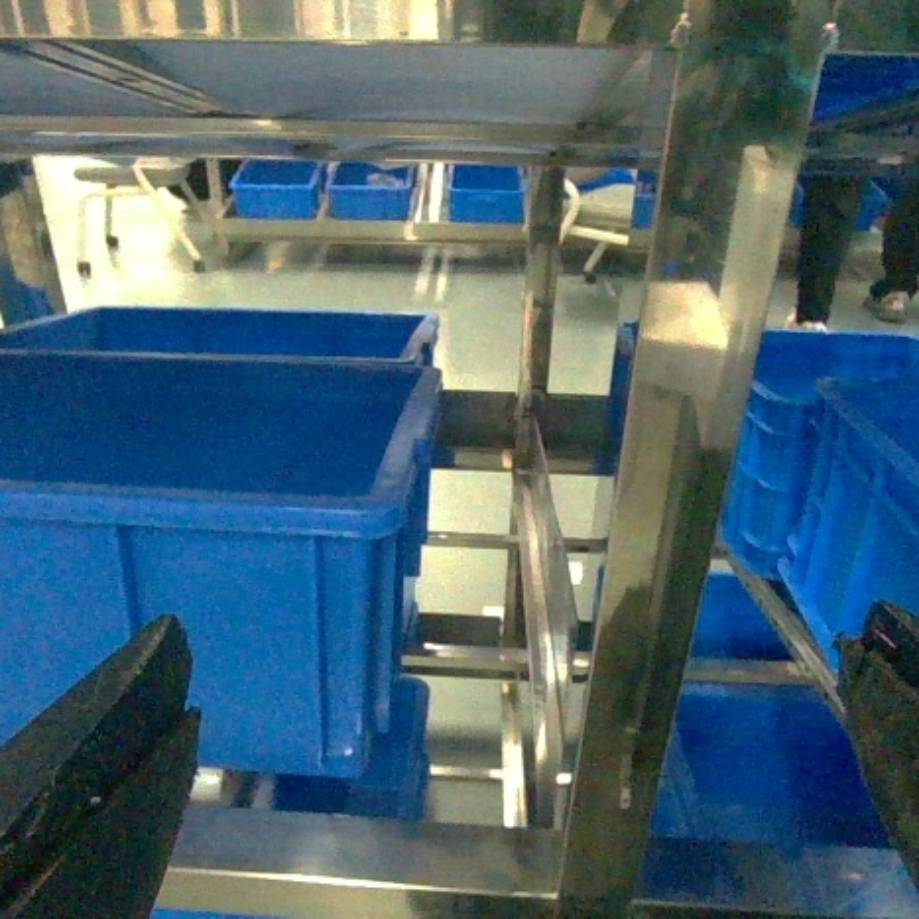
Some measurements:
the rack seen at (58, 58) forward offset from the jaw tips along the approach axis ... 235 mm
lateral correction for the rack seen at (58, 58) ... Left
